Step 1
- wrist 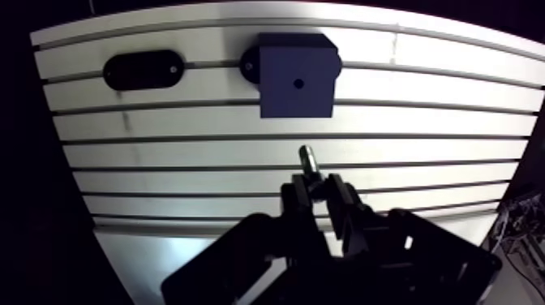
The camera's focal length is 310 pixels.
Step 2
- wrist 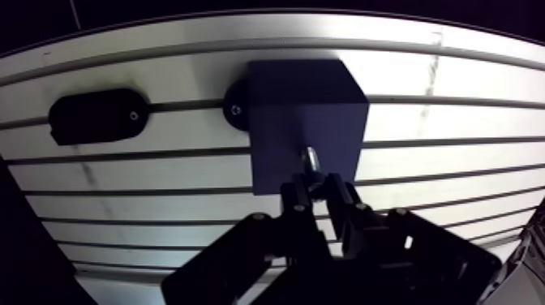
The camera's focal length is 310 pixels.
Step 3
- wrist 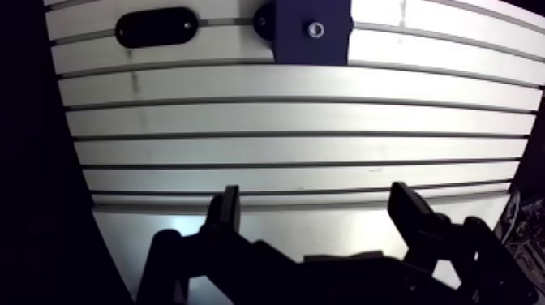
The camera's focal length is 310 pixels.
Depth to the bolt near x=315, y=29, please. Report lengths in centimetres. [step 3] 27.9 cm
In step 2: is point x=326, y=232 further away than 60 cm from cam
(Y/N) N
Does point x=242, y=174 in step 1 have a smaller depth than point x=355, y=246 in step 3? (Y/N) Y
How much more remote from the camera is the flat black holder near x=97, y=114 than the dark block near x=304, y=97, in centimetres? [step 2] 5.4 cm
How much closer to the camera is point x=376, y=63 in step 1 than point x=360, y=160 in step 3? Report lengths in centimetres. 8.8 cm
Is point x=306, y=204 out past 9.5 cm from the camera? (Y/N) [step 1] Y
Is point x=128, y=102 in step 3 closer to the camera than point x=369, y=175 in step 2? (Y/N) N
